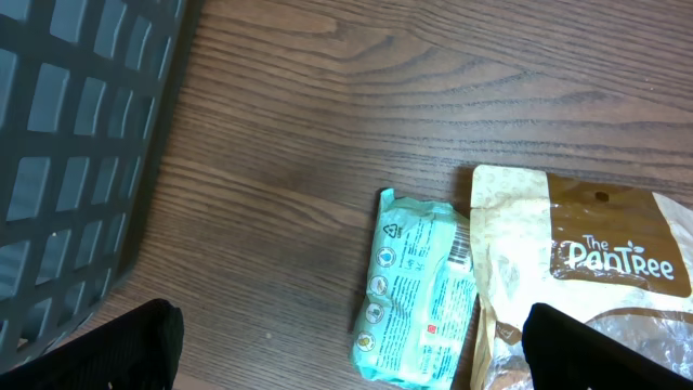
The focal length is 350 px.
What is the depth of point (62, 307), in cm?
18.6
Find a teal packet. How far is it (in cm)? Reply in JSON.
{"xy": [415, 315], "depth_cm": 22.6}
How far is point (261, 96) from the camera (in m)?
0.248
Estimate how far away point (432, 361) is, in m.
0.227
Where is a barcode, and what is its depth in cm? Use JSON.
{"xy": [458, 258], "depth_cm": 22.7}
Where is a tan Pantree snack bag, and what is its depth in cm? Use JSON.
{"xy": [583, 244], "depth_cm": 19.3}
